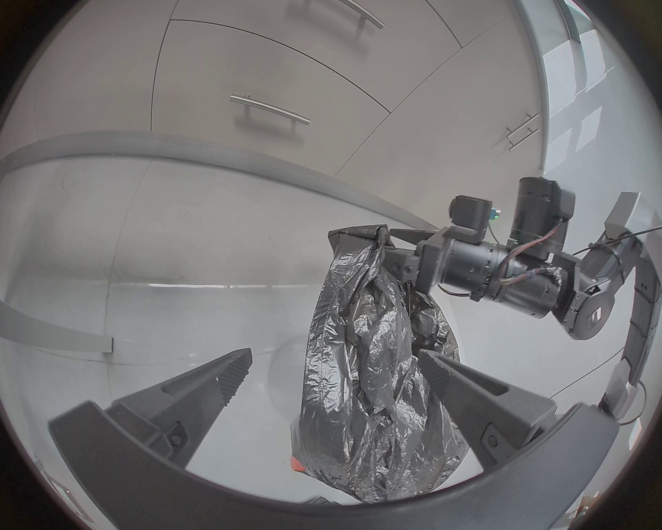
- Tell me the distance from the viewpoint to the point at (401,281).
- Close to 152 mm.
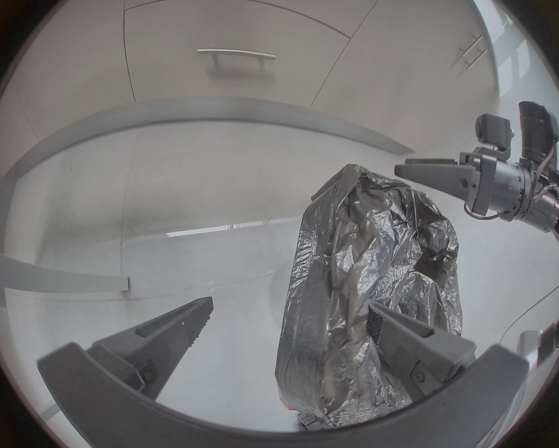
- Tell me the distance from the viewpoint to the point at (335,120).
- Close to 469 mm.
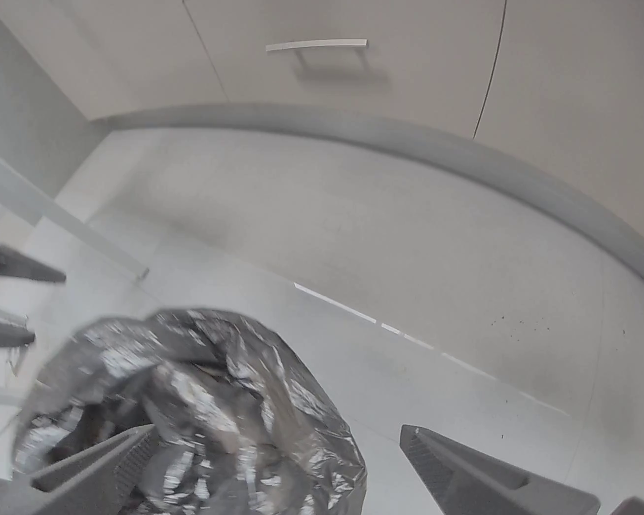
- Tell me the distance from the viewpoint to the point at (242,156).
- Close to 541 mm.
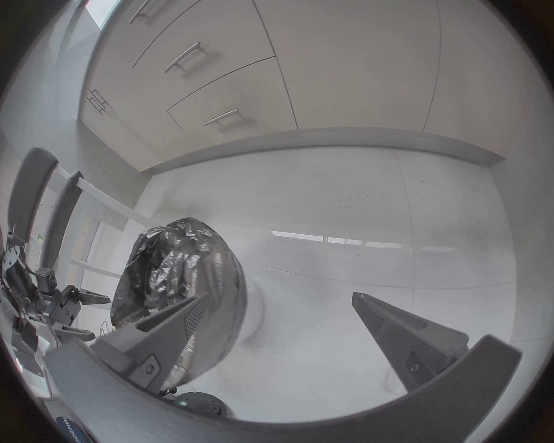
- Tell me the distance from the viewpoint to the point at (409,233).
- Close to 285 mm.
